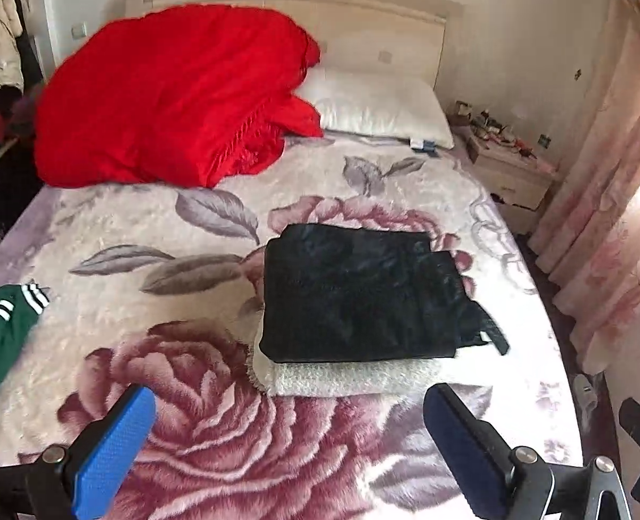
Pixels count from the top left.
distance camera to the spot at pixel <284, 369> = 43.6 centimetres
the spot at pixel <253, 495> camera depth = 34.1 centimetres
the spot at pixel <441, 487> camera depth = 37.4 centimetres
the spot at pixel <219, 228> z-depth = 67.7 centimetres
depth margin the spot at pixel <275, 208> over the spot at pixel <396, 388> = 30.2 centimetres
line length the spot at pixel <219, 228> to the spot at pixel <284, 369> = 36.7 centimetres
